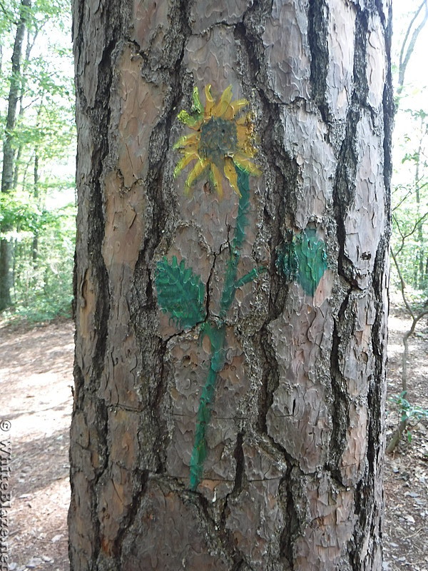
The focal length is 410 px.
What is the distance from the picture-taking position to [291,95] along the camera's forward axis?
2.77ft

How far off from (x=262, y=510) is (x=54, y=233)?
10.7 m

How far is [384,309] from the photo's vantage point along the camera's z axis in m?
1.03

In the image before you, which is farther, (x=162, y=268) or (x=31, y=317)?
(x=31, y=317)

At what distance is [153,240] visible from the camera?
2.90 ft

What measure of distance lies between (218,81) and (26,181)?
18615mm

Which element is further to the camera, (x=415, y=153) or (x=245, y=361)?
(x=415, y=153)

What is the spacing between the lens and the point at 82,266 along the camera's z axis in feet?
3.34

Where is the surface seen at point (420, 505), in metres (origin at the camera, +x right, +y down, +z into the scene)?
(1.31, 1.39, 2.62)

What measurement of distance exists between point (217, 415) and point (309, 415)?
0.66ft

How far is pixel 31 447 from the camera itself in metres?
3.81

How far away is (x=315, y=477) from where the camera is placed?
91 cm

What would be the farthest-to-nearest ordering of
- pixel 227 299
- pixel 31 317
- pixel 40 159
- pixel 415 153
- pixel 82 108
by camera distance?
pixel 40 159
pixel 31 317
pixel 415 153
pixel 82 108
pixel 227 299

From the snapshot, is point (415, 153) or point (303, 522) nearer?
point (303, 522)

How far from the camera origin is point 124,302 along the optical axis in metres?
0.92

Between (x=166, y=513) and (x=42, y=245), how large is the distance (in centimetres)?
1589

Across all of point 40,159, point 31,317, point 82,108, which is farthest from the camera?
point 40,159

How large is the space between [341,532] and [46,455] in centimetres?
331

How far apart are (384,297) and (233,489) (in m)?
0.58

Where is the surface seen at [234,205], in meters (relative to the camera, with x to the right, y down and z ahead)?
(0.04, -0.16, 0.84)

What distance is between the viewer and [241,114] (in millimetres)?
832

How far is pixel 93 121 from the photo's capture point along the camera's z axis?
0.96 metres

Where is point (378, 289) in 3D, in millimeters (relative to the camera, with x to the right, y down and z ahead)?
(397, 9, 999)
